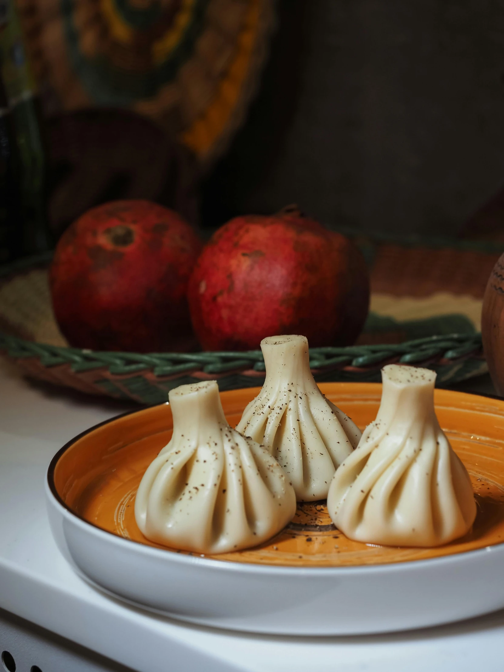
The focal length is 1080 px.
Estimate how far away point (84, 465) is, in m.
0.47
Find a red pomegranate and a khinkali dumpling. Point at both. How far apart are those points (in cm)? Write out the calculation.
Red pomegranate: at (278, 283), depth ≈ 61.0 cm
Khinkali dumpling: at (404, 472), depth ≈ 42.8 cm
Offset in the image plane ≈ 9.5 cm
Depth offset = 61.0 - 42.8 = 18.2 cm
Total distance = √(offset in the image plane² + depth offset²) = √(9.5² + 18.2²) = 20.5 cm
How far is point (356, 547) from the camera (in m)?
0.42
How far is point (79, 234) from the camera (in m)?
0.68
